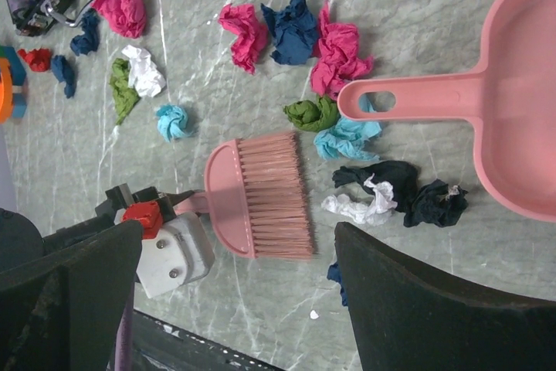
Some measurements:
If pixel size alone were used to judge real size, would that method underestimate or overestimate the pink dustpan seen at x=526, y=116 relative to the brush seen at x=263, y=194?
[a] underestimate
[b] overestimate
[b] overestimate
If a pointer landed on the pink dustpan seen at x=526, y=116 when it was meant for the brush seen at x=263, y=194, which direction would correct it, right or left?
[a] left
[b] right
[a] left
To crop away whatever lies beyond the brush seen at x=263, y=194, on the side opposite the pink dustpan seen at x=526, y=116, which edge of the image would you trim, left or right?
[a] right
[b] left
[b] left
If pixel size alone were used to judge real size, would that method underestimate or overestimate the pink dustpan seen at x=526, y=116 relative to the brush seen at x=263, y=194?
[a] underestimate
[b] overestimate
[b] overestimate
